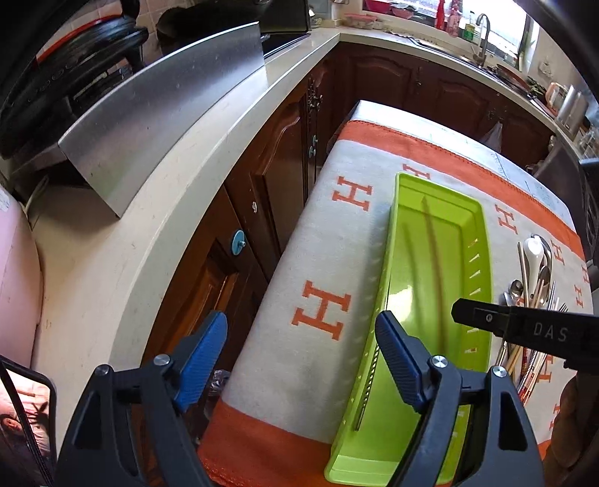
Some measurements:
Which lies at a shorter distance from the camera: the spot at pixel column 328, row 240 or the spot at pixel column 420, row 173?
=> the spot at pixel column 328, row 240
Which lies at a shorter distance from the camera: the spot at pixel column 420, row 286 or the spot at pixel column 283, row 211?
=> the spot at pixel column 420, row 286
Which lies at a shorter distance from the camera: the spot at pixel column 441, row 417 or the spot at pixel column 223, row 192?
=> the spot at pixel column 441, row 417
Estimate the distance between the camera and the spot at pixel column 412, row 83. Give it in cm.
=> approximately 63.5 cm
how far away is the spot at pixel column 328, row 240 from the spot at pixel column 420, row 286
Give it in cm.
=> approximately 11.0 cm
